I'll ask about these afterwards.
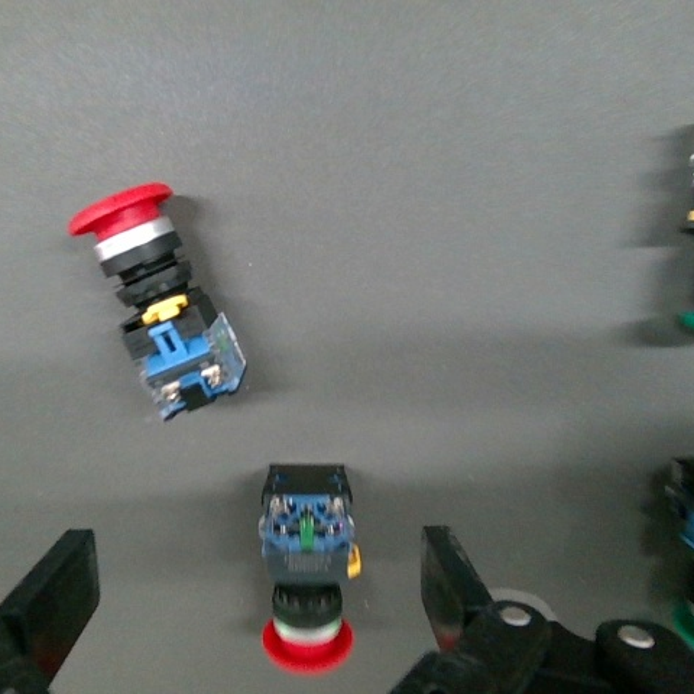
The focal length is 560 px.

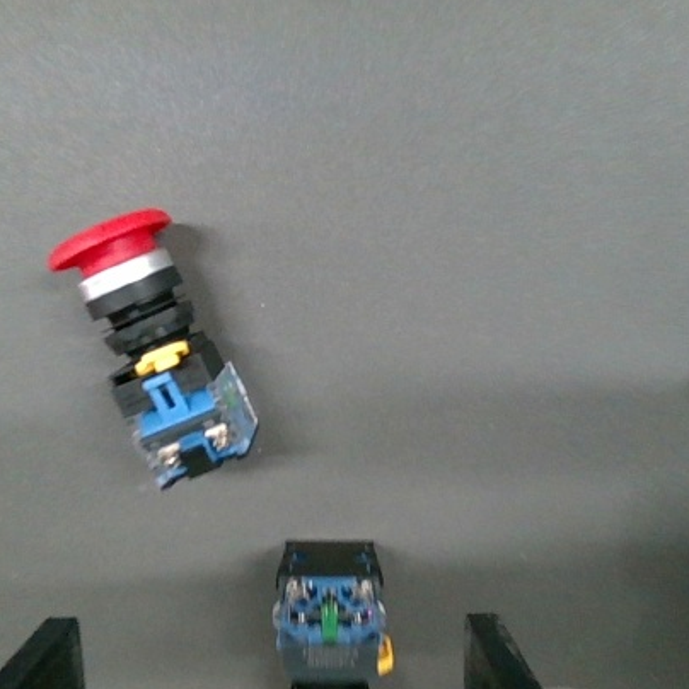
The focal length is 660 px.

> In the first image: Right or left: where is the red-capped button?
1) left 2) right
1
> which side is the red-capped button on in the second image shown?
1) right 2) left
2
